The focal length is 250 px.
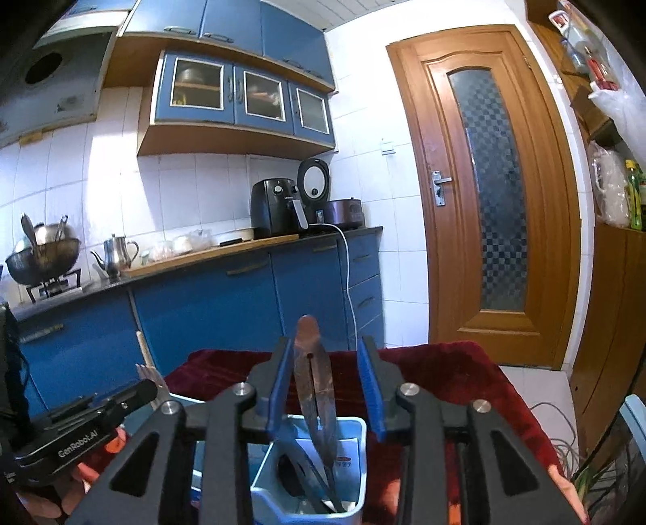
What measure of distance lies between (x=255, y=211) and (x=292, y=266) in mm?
411

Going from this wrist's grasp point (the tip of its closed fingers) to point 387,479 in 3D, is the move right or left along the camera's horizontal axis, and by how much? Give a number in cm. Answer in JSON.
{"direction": "right", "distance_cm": 6.0}

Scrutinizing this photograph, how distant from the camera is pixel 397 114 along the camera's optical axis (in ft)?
3.623

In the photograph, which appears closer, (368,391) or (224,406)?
(224,406)

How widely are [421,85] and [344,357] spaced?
137.3 centimetres

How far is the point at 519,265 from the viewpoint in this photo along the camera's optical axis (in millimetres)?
926

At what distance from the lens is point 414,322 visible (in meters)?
1.388

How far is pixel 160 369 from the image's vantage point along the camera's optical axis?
1.716 feet

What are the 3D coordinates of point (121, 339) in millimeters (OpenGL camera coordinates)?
(-496, -145, -446)

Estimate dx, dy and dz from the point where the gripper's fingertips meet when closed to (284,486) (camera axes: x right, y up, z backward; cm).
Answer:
(-3.0, -11.5, -0.4)

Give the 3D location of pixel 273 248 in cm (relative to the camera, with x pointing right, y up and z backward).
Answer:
(-16.9, 10.7, -81.2)

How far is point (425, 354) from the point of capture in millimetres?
380

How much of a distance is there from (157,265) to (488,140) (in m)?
1.404

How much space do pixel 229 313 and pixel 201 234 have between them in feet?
1.582

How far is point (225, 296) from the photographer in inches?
27.08

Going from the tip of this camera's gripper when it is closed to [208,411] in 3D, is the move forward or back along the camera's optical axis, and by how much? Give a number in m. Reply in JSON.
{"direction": "back", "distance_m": 0.060}

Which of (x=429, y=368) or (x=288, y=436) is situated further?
(x=429, y=368)

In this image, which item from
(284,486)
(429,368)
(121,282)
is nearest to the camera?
(284,486)

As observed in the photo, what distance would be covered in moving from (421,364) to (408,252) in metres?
1.047

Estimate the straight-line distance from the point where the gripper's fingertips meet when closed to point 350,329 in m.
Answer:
1.108

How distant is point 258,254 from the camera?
30.47 inches

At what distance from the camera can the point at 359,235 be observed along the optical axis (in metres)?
1.242

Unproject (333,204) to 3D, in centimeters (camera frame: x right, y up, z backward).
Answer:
(5.2, 39.3, -124.4)

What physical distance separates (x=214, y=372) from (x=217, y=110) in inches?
38.47

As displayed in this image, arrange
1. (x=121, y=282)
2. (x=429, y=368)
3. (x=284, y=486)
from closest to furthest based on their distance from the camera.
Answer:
(x=284, y=486)
(x=429, y=368)
(x=121, y=282)

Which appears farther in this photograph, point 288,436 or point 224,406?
point 288,436

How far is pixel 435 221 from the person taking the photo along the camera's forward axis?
114.1cm
